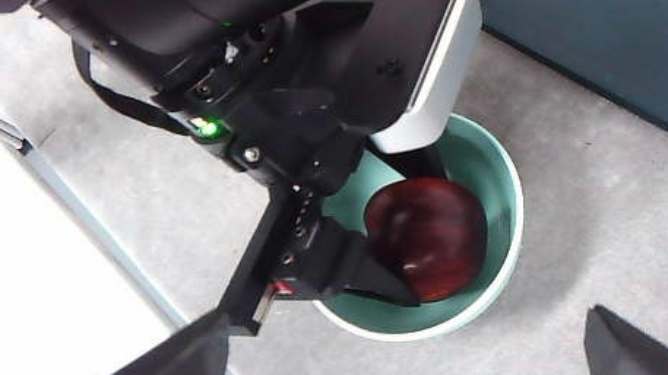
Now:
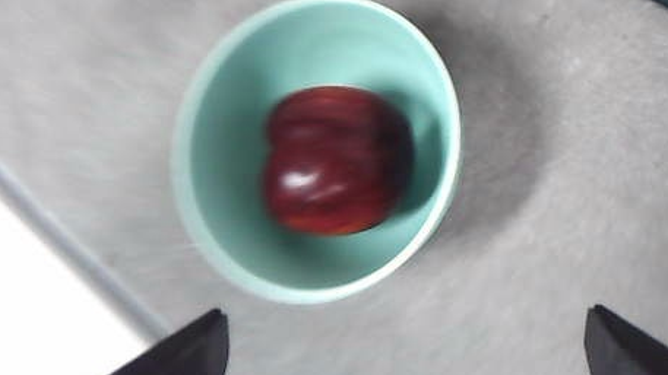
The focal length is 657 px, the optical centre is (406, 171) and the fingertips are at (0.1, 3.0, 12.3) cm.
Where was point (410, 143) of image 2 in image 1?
[481, 231]
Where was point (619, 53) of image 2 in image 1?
[649, 173]
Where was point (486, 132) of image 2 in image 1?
[538, 230]
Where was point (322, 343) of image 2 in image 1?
out of view
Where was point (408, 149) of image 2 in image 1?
[480, 235]
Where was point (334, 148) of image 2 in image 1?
[425, 227]
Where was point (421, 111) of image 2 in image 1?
[494, 205]
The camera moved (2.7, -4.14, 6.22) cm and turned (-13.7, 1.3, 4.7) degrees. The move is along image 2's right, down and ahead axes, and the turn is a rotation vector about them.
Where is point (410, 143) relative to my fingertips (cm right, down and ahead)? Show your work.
In image 1: (481, 231)
Lens distortion: small
Corrected for the turn = (481, 231) rotated by (13.7, -1.3, -4.7) degrees = (465, 67)
Disparity in y = 67 - 143 = -76 px
Pixels from centre = 67 - 171 = -104 px
Depth = (focal length * move down - pixels from centre * move ahead) / disparity = (657 * (-4.14) - (-104) * 6.22) / (-76) = (-2719.98 - (-646.88)) / (-76) = -2073.1 / (-76) = 27.3 cm
Right of the camera = (x - centre x) * depth / focal length = (410 - 406) * 27.3 / 657 = 0.2 cm
Down from the camera = (y - centre y) * depth / focal length = (143 - 171) * 27.3 / 657 = -1.2 cm
From the fingertips = (right, down, depth) - fingertips = (0.2, -1.2, 27.3) - (0.1, 3.0, 12.3) = (0.1, -4.2, 15.0) cm
Would closing now pinch that exact spot? no
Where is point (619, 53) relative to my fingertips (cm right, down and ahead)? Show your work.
In image 1: (649, 173)
Lens distortion: small
Corrected for the turn = (649, 173) rotated by (13.7, -1.3, -4.7) degrees = (632, -6)
Disparity in y = -6 - 53 = -59 px
Pixels from centre = -6 - 171 = -177 px
Depth = (focal length * move down - pixels from centre * move ahead) / disparity = (657 * (-4.14) - (-177) * 6.22) / (-59) = (-2719.98 - (-1100.94)) / (-59) = -1619.04 / (-59) = 27.4 cm
Right of the camera = (x - centre x) * depth / focal length = (619 - 406) * 27.4 / 657 = 8.9 cm
Down from the camera = (y - centre y) * depth / focal length = (53 - 171) * 27.4 / 657 = -4.9 cm
From the fingertips = (right, down, depth) - fingertips = (8.9, -4.9, 27.4) - (0.1, 3.0, 12.3) = (8.8, -7.9, 15.1) cm
Would closing now pinch that exact spot? no
